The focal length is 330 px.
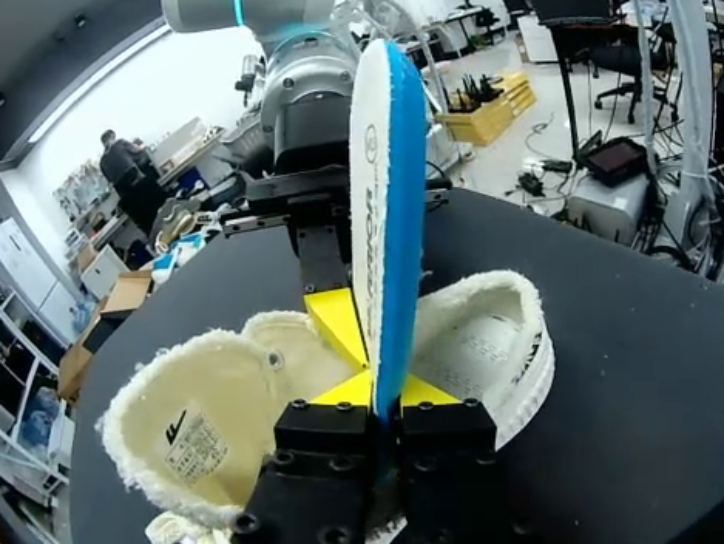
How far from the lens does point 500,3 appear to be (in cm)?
440.5

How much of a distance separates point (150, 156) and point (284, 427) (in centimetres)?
447.3

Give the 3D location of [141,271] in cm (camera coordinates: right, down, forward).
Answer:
(-107.9, 1.3, 132.9)

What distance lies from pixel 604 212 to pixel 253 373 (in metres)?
1.000

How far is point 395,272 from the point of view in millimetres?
72

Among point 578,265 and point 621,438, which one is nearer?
point 621,438

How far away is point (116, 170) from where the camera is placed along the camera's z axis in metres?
2.283

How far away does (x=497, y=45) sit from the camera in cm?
438.3

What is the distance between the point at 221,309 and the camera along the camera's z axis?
1.203 ft

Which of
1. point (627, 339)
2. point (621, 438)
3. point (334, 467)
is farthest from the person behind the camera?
point (627, 339)

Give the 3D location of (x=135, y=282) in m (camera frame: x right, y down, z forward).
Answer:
(-1.045, 0.062, 1.236)

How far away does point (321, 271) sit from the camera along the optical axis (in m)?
0.145

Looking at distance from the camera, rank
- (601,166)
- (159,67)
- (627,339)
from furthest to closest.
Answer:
1. (159,67)
2. (601,166)
3. (627,339)

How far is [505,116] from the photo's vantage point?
1997 mm

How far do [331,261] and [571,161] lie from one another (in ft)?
6.034

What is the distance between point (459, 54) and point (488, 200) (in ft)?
19.955

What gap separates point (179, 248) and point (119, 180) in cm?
203.2

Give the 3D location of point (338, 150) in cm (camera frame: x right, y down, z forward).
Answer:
(-1.4, -6.7, 17.2)

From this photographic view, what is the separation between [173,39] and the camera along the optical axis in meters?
2.924

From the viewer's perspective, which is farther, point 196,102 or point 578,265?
point 196,102

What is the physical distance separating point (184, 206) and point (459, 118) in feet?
5.654

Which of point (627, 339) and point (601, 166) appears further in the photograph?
point (601, 166)

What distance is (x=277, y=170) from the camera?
175mm
